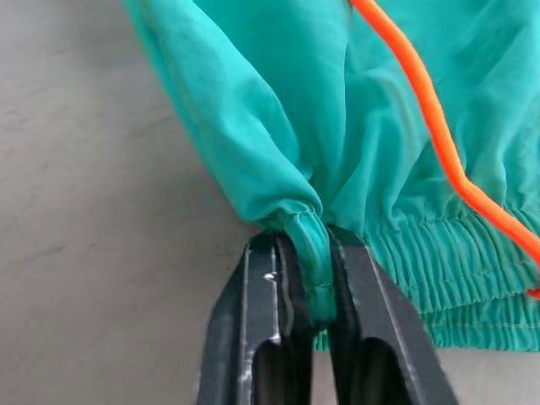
Query: Depth reading at the surface at column 467, row 310 in cm? Format: JSON
Result: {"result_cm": 9.6}
Query: Depth reading at the surface at column 68, row 69 in cm? Format: JSON
Result: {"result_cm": 12.2}
Query: Depth reading at the surface at column 69, row 234 in cm? Format: JSON
Result: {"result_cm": 10.1}
Query: Depth reading at the surface at column 318, row 219 in cm? Format: JSON
Result: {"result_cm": 8.1}
Query: Depth reading at the surface at column 441, row 229 in cm? Format: JSON
Result: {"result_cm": 9.5}
Query: Depth reading at the surface at column 293, row 50 in cm? Format: JSON
Result: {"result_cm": 10.0}
